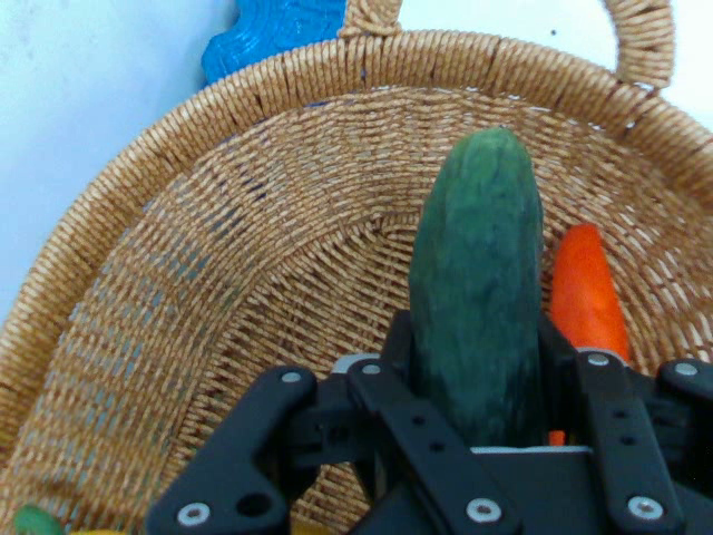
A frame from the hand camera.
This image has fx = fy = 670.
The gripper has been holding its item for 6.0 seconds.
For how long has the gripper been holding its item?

6.0 seconds

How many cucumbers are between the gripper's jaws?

One

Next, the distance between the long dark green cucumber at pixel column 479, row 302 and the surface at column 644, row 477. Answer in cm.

In the real scene, the long dark green cucumber at pixel column 479, row 302 and the surface at column 644, row 477 are separated by 6.1 centimeters, point to point.

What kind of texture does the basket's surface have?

Woven

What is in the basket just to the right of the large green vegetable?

An orange-red, carrot-like vegetable

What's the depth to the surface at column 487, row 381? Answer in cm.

The camera is separated from the surface at column 487, row 381 by 15.3 centimeters.

